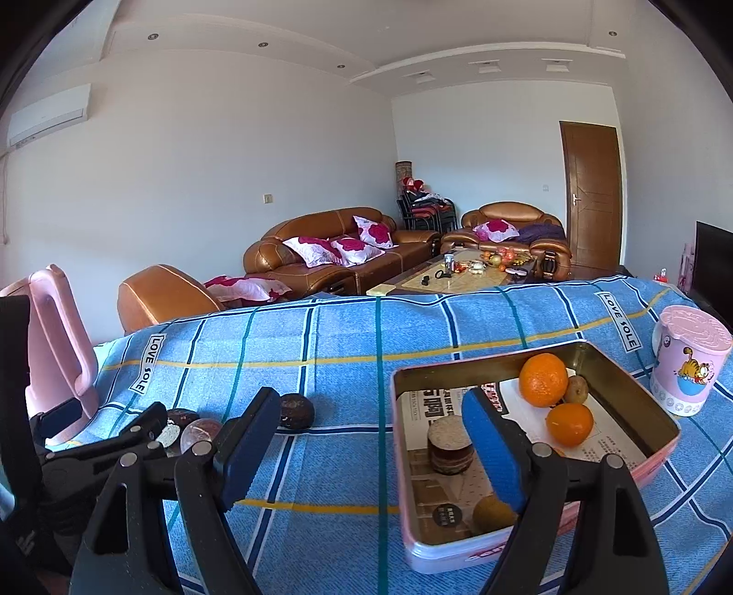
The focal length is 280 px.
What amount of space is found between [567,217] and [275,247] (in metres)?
3.74

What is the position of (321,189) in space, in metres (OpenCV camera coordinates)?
(-0.550, -1.438, 2.958)

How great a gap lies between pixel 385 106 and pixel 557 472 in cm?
492.4

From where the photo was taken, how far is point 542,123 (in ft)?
8.80

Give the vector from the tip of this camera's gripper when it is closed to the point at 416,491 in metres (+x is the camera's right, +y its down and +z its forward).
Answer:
(0.030, 0.082, 0.032)

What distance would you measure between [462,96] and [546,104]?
4.254ft

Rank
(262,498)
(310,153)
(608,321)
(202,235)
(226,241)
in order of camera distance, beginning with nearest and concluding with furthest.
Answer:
(262,498)
(608,321)
(202,235)
(226,241)
(310,153)

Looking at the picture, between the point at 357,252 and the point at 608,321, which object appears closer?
the point at 608,321

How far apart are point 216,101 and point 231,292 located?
78.74 inches

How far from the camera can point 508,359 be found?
0.23 meters

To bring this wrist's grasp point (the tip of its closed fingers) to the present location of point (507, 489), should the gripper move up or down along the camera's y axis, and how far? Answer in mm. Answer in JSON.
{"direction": "down", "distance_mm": 18}

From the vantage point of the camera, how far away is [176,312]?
0.86 m

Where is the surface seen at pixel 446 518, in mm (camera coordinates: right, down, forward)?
(48, 127, 137)

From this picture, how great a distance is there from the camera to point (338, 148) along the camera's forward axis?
3.05 meters

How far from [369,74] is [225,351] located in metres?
4.12

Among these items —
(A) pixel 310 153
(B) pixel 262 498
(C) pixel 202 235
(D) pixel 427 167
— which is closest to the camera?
(B) pixel 262 498

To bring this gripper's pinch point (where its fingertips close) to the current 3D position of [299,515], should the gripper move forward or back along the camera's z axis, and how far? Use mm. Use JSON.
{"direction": "forward", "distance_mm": 19}

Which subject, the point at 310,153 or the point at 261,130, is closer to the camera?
the point at 261,130

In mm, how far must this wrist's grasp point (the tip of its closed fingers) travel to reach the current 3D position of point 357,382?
145

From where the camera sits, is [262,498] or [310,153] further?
[310,153]

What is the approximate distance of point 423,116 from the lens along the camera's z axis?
3.55 meters

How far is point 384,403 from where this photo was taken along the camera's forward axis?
0.25 meters

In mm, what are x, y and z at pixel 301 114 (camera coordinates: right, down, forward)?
(-768, -2260, 2507)

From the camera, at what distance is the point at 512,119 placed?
2891mm

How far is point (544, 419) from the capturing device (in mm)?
197

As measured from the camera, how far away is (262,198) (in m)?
2.40

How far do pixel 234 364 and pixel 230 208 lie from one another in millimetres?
2380
